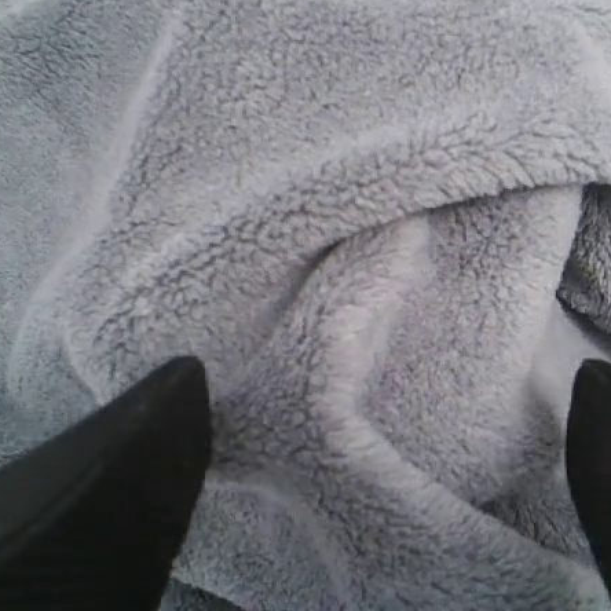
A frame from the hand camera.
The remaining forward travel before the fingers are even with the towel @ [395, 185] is 1.2 cm.
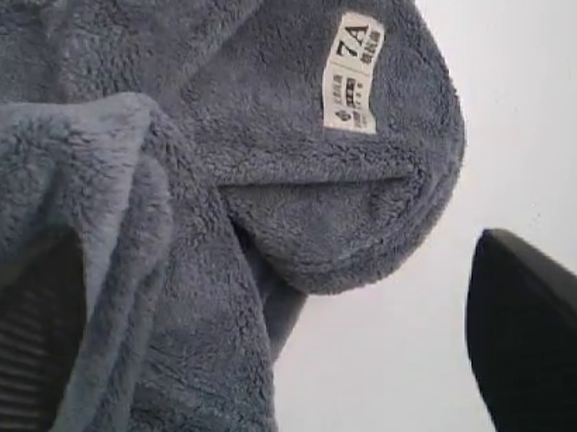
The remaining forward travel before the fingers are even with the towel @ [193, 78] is 13.6 cm.
